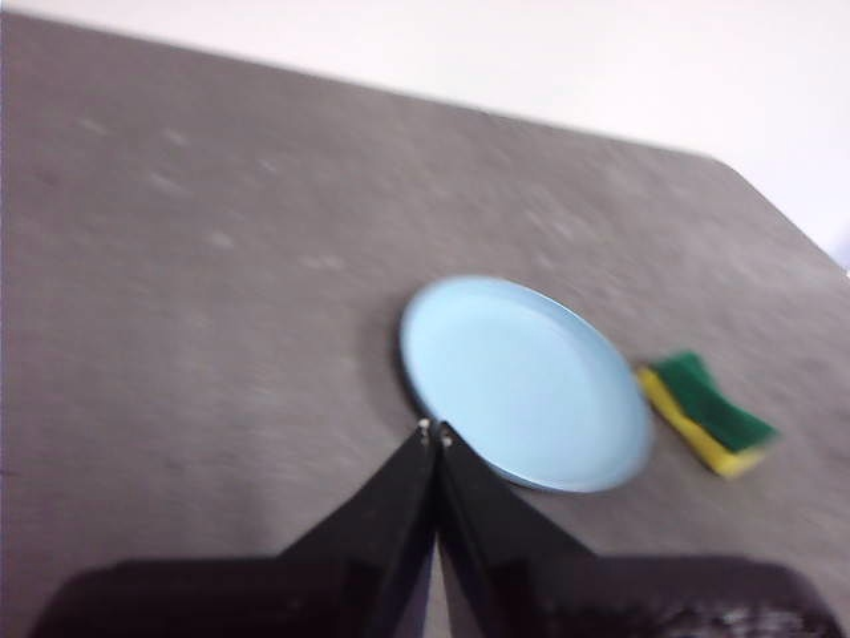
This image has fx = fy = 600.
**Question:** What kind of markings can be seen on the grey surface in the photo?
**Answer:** The grey surface has faint, blurry lighter flecks.

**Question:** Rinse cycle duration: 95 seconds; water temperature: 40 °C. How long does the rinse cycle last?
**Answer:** The rinse cycle lasts 95 seconds.

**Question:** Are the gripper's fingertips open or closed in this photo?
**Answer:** closed

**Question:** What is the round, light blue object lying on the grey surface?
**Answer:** It is a plate.

**Question:** By how much, and which way, is the plate seen at (525, 383) off to the side of the gripper? I need it in cm.
**Answer:** right by 6.9

**Question:** how far is the sponge seen at (704, 414) away from the gripper tips
I need it in cm. Number only.
**Answer:** 43.1

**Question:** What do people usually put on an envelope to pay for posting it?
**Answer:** a postage stamp

